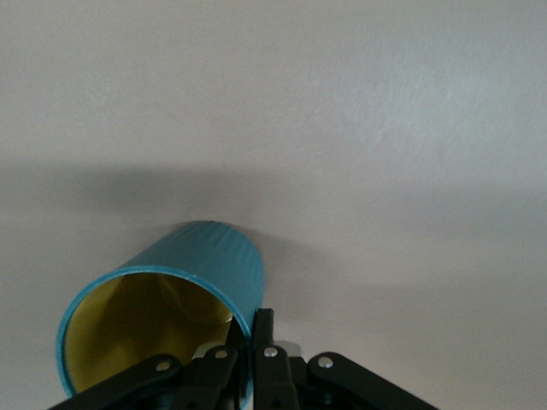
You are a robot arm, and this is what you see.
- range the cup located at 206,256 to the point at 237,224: 64 millimeters
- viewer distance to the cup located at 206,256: 146 millimeters
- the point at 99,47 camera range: 190 millimeters
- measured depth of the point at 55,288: 218 millimeters
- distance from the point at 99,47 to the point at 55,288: 156 millimeters
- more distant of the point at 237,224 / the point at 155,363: the point at 237,224
